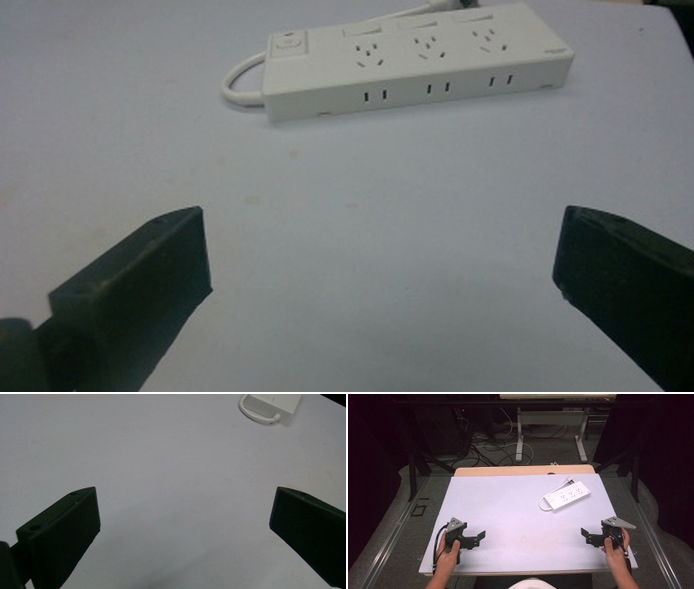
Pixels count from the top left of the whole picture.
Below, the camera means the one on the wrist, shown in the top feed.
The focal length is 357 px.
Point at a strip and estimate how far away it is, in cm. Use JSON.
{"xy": [418, 62], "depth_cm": 24.4}
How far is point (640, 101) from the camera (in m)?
0.234
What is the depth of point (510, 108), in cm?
24.2
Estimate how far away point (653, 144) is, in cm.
20.9
